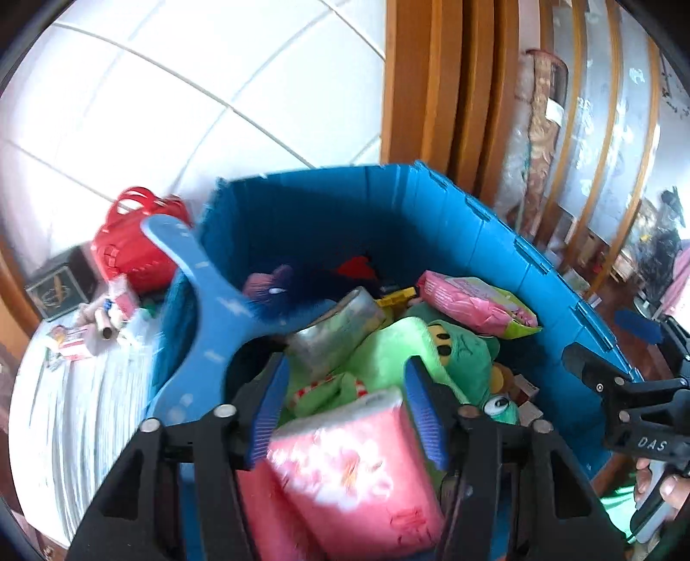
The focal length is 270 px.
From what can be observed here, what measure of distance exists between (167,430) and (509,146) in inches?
43.06

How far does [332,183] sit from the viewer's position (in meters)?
0.49

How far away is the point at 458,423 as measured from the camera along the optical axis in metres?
0.07

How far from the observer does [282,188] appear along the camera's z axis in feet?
1.56

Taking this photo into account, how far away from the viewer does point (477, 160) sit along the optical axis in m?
0.72

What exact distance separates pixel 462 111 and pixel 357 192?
19.11 inches

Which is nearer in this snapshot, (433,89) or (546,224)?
(433,89)

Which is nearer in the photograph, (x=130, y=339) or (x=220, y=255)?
(x=220, y=255)

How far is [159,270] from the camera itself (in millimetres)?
572

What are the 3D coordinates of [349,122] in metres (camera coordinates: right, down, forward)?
(0.015, -0.507, 0.681)

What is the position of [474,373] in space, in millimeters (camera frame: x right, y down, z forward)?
(108, 69, 192)

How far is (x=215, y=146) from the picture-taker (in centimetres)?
60.5

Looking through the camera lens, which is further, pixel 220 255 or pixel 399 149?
pixel 399 149

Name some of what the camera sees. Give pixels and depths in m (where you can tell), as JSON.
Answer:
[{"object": "blue paddle-shaped board", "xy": [202, 284], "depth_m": 0.215}, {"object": "blue crate", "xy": [431, 225], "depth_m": 0.460}, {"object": "pink-and-green wipes pack", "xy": [474, 302]}, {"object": "dark box", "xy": [60, 281]}, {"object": "pink pack", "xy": [349, 470]}, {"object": "clear jar", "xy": [340, 327]}]

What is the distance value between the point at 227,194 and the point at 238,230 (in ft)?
0.23

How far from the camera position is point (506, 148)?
0.72 meters

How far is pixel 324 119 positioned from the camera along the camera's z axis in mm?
655
